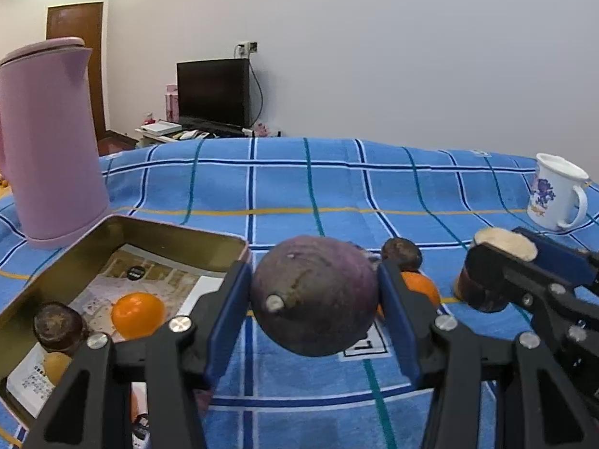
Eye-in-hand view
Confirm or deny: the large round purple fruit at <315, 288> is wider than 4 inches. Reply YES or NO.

NO

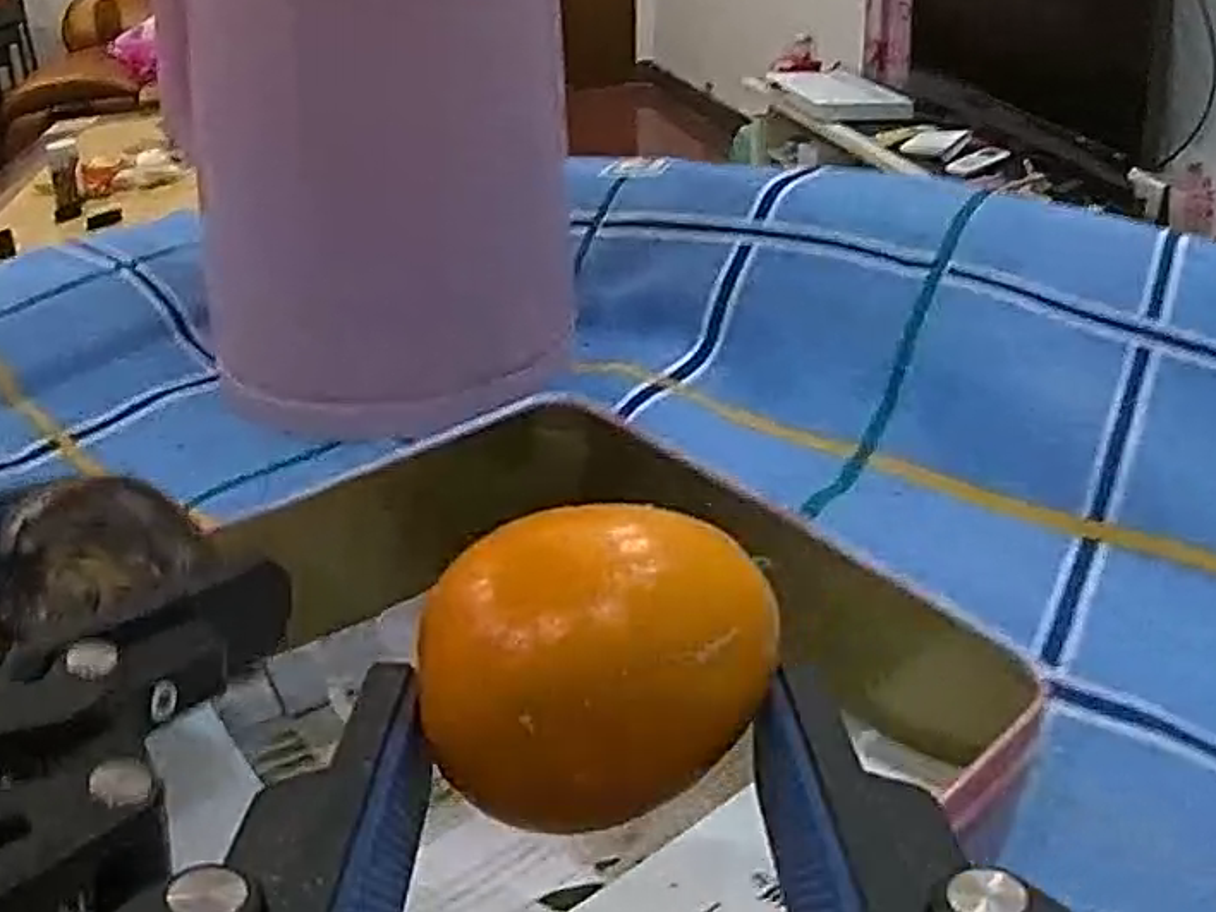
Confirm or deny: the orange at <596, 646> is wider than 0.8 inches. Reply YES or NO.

YES

